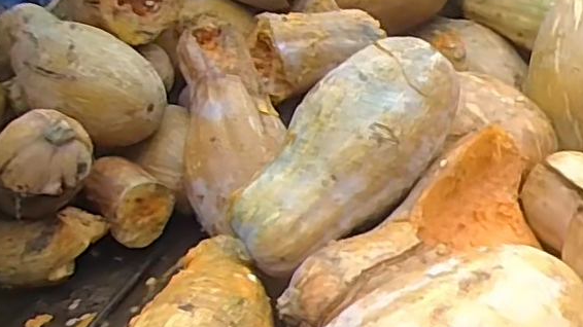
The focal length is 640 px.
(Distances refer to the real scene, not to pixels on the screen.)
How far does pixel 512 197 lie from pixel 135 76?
0.419 meters

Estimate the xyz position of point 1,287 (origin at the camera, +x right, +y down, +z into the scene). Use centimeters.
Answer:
(-28.5, 12.2, 63.6)

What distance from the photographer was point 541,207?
61.4cm

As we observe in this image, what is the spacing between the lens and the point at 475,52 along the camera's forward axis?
0.952 meters

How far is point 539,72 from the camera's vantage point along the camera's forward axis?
2.500 feet

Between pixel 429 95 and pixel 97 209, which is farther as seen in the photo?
pixel 97 209

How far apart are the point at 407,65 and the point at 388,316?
10.40 inches

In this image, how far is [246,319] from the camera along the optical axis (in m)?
0.462

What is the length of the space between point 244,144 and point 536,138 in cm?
31.2

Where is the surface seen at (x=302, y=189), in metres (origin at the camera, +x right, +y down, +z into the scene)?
(0.009, 0.022, 0.541)

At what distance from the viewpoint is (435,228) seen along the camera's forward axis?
0.629m

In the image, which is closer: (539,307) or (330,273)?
(539,307)

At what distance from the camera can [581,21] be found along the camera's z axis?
0.733 metres

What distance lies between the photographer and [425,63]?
0.570m

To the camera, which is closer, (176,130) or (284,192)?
(284,192)

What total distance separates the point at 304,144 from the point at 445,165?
129 mm

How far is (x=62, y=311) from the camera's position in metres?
0.647

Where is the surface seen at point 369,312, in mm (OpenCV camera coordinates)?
(46, 89, 383)

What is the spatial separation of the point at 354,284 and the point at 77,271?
0.337m

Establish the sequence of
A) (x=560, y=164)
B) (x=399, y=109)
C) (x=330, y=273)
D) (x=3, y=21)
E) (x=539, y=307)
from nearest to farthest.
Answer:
1. (x=539, y=307)
2. (x=330, y=273)
3. (x=399, y=109)
4. (x=560, y=164)
5. (x=3, y=21)

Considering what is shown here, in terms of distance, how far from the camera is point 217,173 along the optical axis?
65.3cm

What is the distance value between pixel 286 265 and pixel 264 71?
352mm

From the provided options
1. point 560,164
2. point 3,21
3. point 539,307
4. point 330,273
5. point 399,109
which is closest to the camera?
point 539,307
